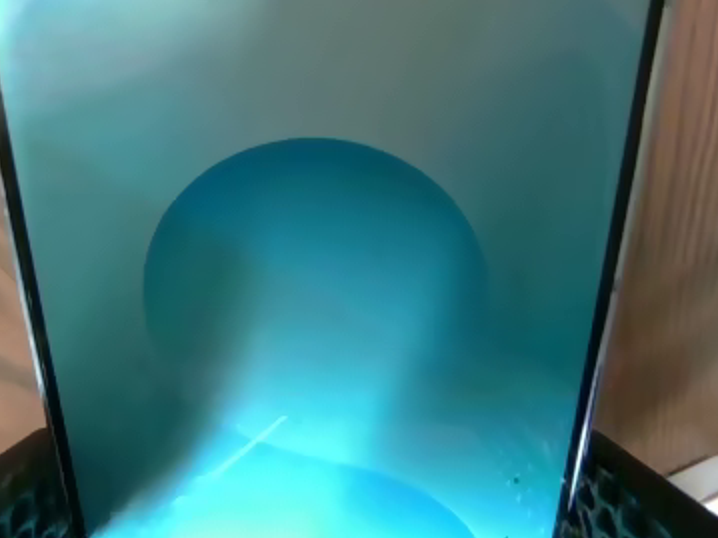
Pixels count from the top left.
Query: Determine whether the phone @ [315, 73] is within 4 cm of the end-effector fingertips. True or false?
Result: false
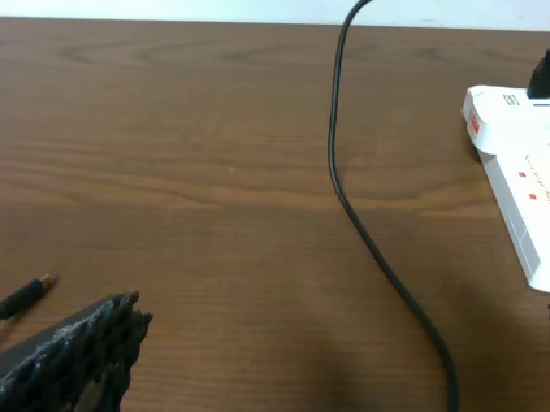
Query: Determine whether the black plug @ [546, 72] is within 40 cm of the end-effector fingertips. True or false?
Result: true
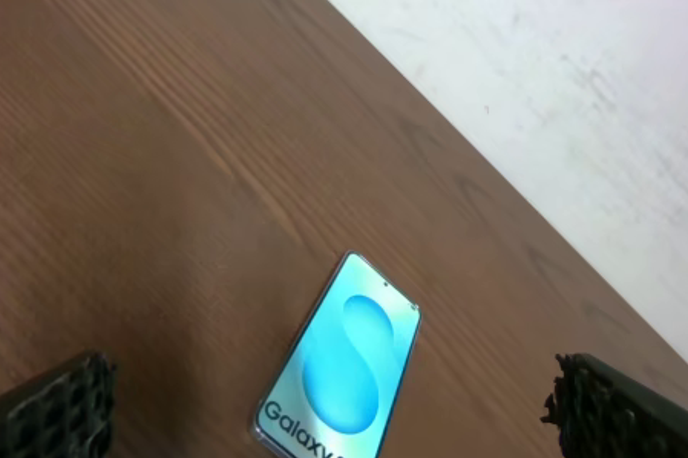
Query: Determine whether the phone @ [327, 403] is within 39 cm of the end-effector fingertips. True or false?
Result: true
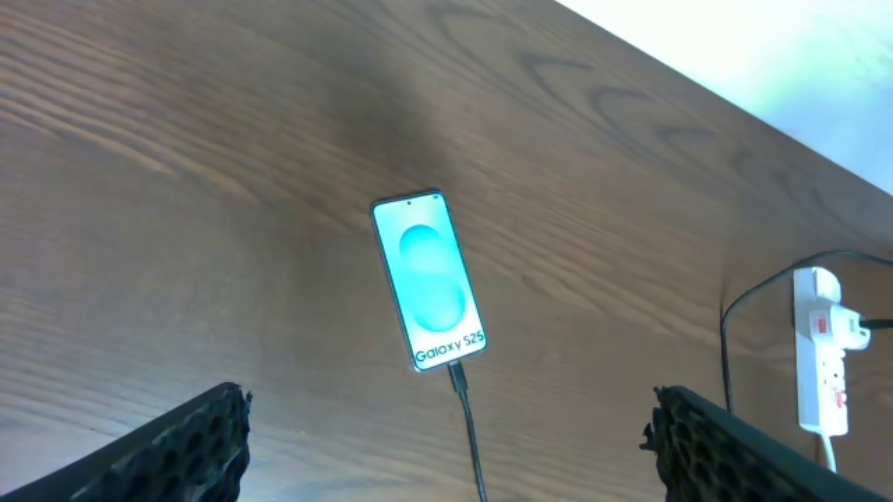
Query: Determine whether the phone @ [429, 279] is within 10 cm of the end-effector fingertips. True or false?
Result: false
